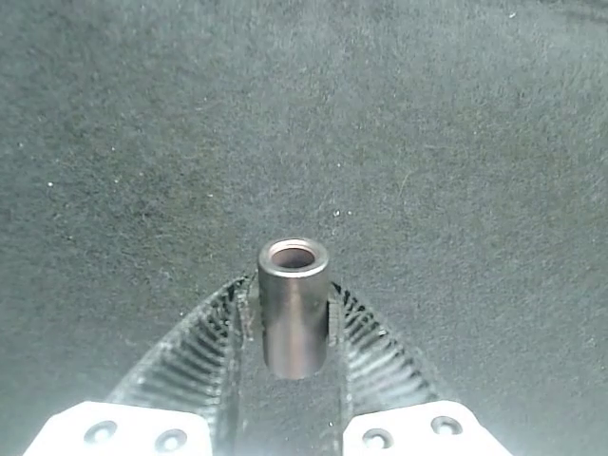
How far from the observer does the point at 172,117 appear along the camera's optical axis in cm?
16.3

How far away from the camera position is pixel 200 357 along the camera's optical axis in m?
0.10

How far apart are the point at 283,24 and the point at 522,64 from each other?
0.11 m

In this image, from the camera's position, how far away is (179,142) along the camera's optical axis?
6.43 inches

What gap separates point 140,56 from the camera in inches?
6.26

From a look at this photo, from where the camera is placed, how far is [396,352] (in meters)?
0.10

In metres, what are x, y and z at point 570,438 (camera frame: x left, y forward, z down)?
(-0.133, 0.212, 0.107)

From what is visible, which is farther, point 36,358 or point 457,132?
point 457,132

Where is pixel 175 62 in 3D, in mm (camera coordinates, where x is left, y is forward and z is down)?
(47, 162, -60)

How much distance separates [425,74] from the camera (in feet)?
0.61

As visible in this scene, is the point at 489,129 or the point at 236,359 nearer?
the point at 236,359

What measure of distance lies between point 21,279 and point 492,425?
0.21 metres

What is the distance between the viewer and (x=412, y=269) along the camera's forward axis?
0.19 m

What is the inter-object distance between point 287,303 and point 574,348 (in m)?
0.17

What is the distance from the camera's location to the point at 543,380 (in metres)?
0.21

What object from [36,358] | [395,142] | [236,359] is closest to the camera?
[236,359]

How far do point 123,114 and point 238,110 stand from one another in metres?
0.04
